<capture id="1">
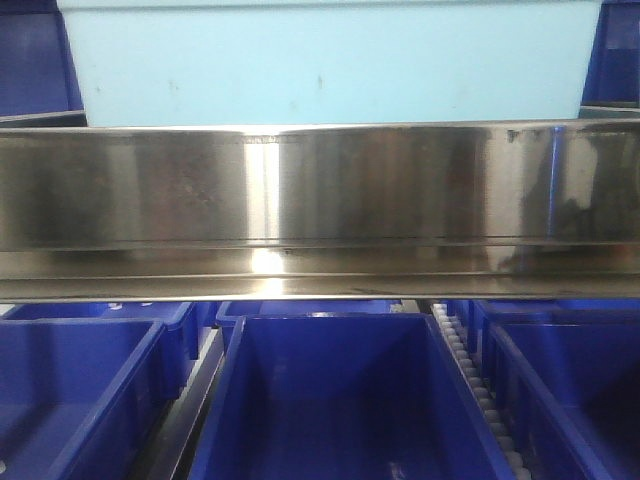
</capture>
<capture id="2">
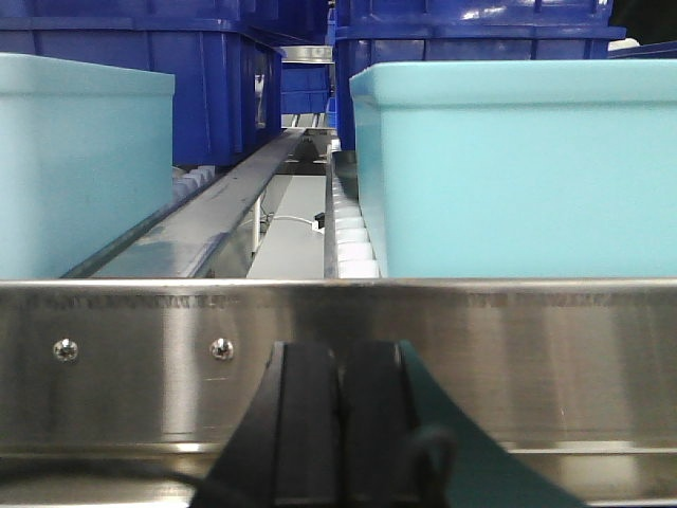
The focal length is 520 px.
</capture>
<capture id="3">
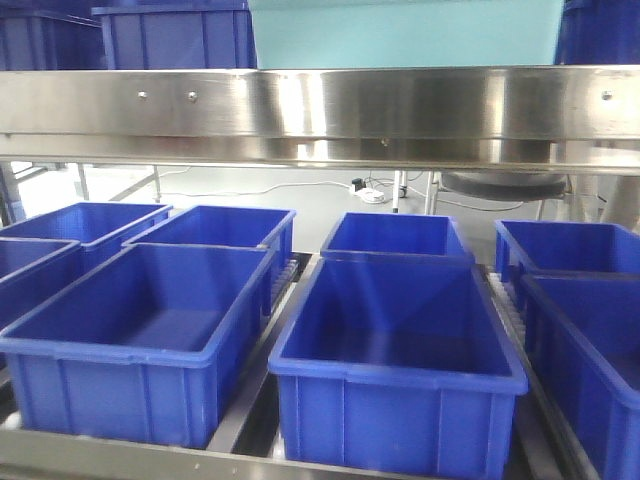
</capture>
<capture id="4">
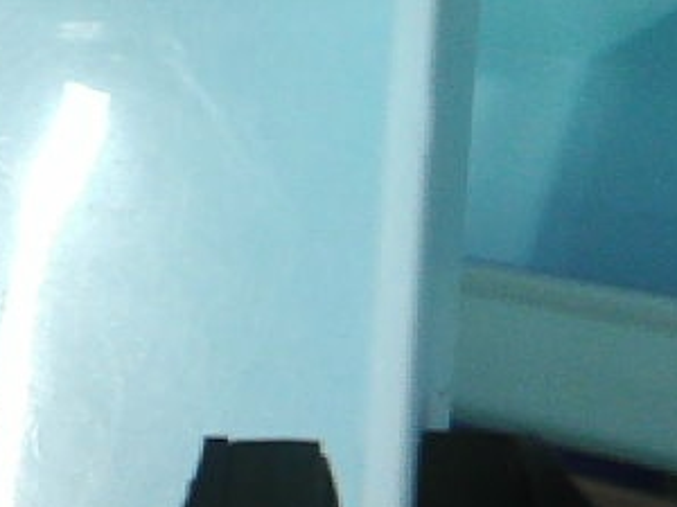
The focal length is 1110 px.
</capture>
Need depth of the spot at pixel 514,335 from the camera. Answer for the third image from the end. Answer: Approx. 225 mm.
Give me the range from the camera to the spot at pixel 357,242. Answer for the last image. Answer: Approx. 206 mm.
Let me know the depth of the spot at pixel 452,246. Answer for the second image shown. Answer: Approx. 259 mm.
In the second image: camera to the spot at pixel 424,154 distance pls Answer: Approx. 251 mm.
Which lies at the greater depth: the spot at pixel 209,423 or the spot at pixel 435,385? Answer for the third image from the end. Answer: The spot at pixel 209,423.
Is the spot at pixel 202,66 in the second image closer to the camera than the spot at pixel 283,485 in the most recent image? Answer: No.
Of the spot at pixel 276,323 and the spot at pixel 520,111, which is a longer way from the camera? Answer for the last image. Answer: The spot at pixel 520,111.
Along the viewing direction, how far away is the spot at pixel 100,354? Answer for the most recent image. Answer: Approx. 204 mm.
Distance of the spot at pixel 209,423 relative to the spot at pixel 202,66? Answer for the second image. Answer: Approx. 487 mm.
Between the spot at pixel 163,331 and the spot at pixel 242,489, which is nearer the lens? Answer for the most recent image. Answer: The spot at pixel 242,489.
